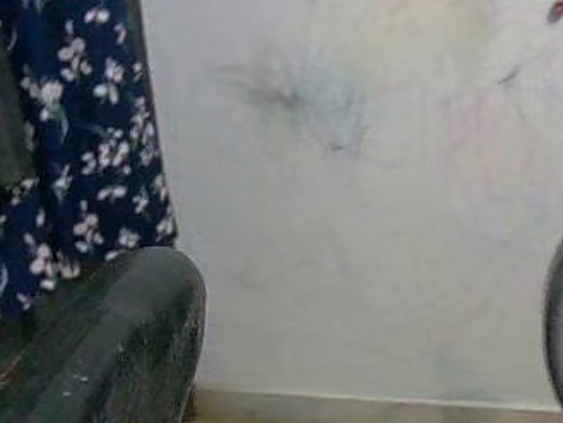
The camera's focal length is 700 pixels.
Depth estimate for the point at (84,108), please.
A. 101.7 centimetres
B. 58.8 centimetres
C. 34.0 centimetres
A
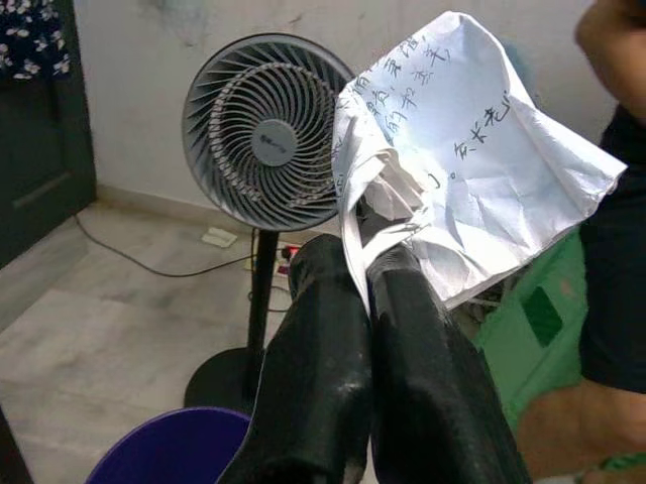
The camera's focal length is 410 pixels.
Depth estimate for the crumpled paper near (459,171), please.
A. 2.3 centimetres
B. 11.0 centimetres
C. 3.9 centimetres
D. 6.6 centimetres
B
